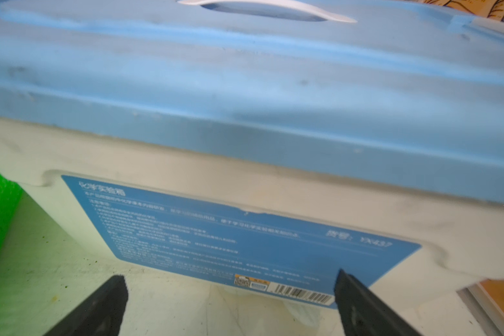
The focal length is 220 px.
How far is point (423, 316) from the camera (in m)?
0.18
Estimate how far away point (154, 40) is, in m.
0.07
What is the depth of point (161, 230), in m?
0.13
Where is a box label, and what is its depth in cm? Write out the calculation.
Position in the image: (264, 253)
Endpoints: (89, 217), (380, 276)
Span in pixels = sqrt((380 - 89)^2 + (276 - 217)^2) = 297 px
Actual span ≈ 16.8 cm
Distance from the camera = focal length * actual span / span in pixels = 220 * 16.8 / 297 = 12.4 cm
